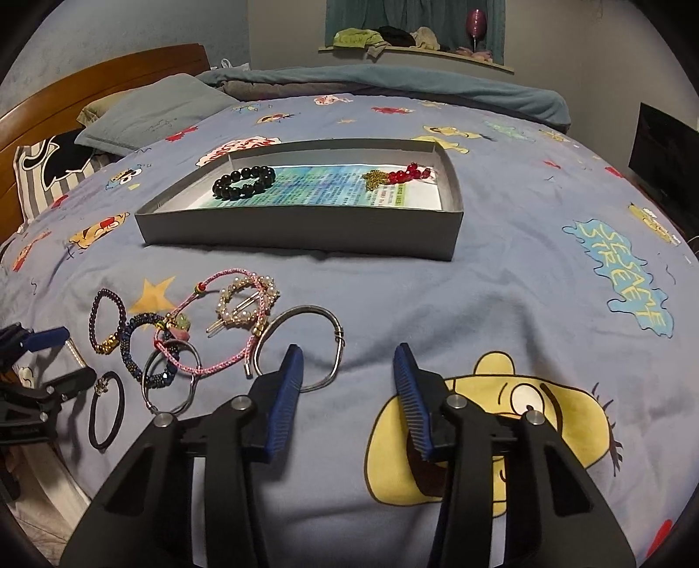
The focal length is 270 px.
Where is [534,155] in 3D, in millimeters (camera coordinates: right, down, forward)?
(371, -259, 387)

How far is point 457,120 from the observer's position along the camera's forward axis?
0.57 metres

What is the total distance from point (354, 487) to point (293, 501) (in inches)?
1.01

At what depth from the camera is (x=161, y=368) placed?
0.13 meters

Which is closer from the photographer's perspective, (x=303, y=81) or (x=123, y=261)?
(x=123, y=261)

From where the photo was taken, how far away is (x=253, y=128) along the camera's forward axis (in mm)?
563

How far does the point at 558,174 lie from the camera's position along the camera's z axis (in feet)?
1.05

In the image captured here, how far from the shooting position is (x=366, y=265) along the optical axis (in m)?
0.17

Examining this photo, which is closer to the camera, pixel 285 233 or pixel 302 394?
pixel 302 394

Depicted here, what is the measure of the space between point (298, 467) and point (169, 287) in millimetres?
161

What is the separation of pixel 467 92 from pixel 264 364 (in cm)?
121.4

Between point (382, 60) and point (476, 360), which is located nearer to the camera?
point (476, 360)

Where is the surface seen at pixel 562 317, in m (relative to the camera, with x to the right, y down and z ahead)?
(0.139, 0.020, 0.131)

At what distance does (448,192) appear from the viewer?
19.7cm

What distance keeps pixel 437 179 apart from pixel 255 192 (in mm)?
198

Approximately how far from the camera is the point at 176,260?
195mm

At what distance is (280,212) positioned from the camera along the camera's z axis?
0.17m

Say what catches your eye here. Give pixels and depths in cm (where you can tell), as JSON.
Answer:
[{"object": "silver bangle", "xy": [301, 345]}, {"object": "pink cord bracelet", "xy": [209, 323]}, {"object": "grey box", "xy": [301, 227], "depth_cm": 17.0}, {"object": "black bead bracelet", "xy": [244, 180]}]
